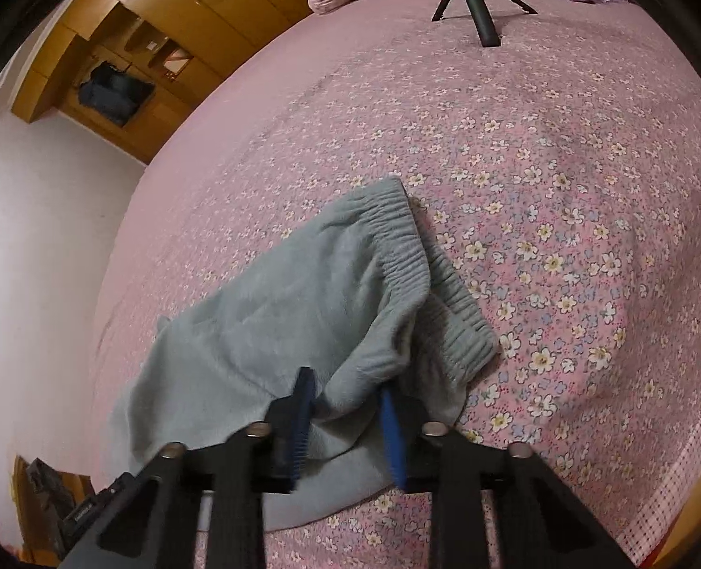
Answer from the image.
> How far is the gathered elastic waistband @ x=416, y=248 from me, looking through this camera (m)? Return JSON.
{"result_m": 0.133}
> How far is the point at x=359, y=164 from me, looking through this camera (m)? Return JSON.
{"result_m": 0.205}
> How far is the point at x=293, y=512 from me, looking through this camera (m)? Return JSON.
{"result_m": 0.123}
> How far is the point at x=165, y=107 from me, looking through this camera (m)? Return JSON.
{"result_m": 2.241}
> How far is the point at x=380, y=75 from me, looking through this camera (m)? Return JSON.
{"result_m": 0.252}
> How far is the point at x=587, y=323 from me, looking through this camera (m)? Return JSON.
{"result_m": 0.092}
